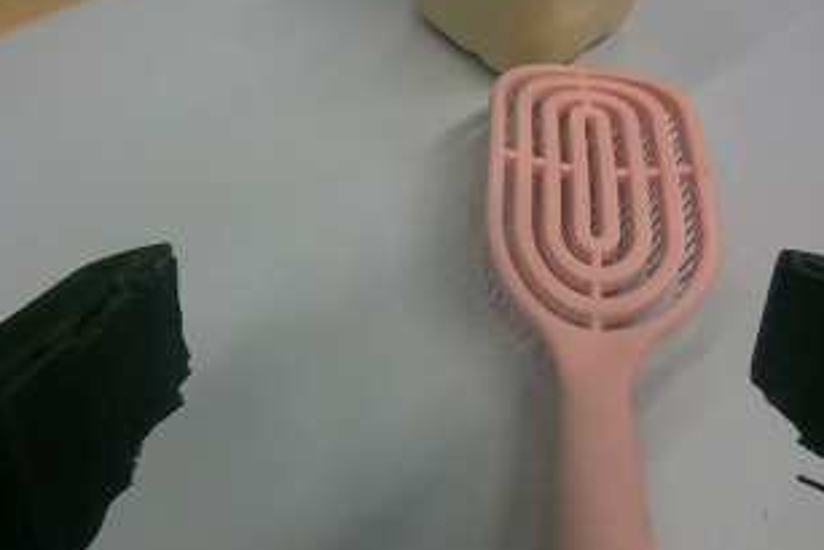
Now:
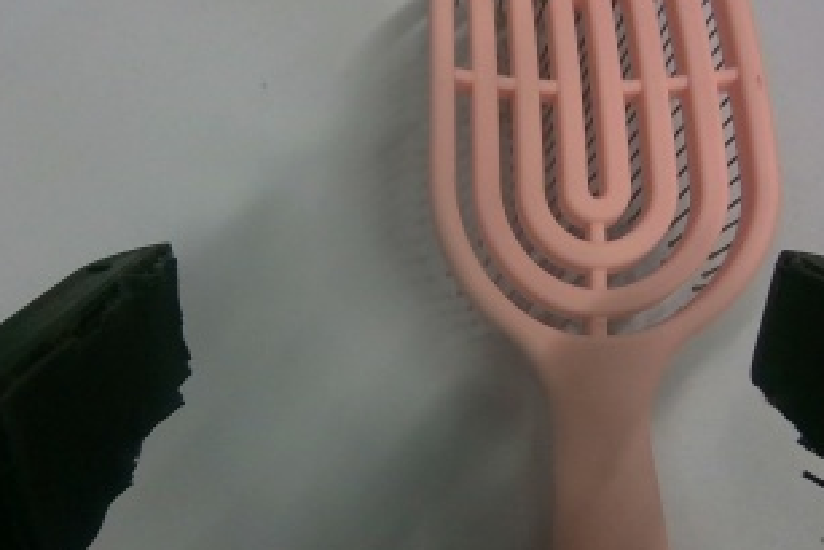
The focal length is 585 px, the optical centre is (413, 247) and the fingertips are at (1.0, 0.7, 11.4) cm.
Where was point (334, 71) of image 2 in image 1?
[411, 156]
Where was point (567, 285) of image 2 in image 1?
[575, 293]
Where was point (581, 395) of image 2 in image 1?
[580, 373]
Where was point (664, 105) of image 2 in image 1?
[643, 184]
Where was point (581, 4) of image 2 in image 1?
[589, 121]
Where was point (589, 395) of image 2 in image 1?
[587, 369]
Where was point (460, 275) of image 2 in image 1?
[503, 279]
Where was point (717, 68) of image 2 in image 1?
[678, 163]
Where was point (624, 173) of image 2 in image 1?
[614, 225]
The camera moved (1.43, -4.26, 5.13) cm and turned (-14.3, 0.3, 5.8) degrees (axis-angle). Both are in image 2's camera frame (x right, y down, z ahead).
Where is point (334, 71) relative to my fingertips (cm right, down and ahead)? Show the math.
Same point in image 1: (411, 156)
Lens distortion: small
Corrected for the turn = (411, 156) rotated by (14.3, -0.3, -5.8) degrees = (390, -2)
Disparity in y = -2 − 71 = -73 px
Pixels from centre = -2 − 247 = -249 px
Depth = (focal length × move down − pixels from centre × move ahead) ÷ disparity = (585 × (-4.26) − (-249) × 5.13) ÷ (-73) = (-2492.1 − (-1277.37)) ÷ (-73) = -1214.73 ÷ (-73) = 16.6 cm
Right of the camera = (x − centre x) × depth ÷ focal length = (334 − 413) × 16.6 ÷ 585 = -2.2 cm
Down from the camera = (y − centre y) × depth ÷ focal length = (71 − 247) × 16.6 ÷ 585 = -5.0 cm
Offset = (right, down, depth) − fingertips = (-2.2, -5.0, 16.6) − (1.0, 0.7, 11.4) = (-3.2, -5.7, 5.2) cm
Between the fingers? no
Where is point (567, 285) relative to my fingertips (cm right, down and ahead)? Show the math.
Same point in image 1: (575, 293)
Lens distortion: small
Corrected for the turn = (575, 293) rotated by (14.3, -0.3, -5.8) degrees = (571, 129)
Disparity in y = 129 − 285 = -156 px
Pixels from centre = 129 − 247 = -118 px
Depth = (focal length × move down − pixels from centre × move ahead) ÷ disparity = (585 × (-4.26) − (-118) × 5.13) ÷ (-156) = (-2492.1 − (-605.34)) ÷ (-156) = -1886.76 ÷ (-156) = 12.1 cm
Right of the camera = (x − centre x) × depth ÷ focal length = (567 − 413) × 12.1 ÷ 585 = 3.2 cm
Down from the camera = (y − centre y) × depth ÷ focal length = (285 − 247) × 12.1 ÷ 585 = 0.8 cm
Offset = (right, down, depth) − fingertips = (3.2, 0.8, 12.1) − (1.0, 0.7, 11.4) = (2.2, 0.1, 0.7) cm
Between the fingers? maybe
